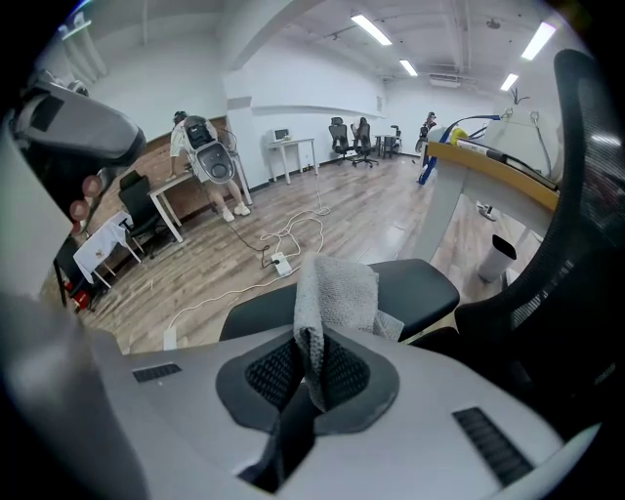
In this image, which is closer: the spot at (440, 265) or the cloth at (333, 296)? cloth at (333, 296)
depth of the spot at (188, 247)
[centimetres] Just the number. 141.4
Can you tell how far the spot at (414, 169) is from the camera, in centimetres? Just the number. 283.5
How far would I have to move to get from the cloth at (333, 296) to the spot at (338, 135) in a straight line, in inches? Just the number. 161.8
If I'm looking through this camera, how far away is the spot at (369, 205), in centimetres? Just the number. 160.8
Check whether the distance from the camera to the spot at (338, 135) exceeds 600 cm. No.
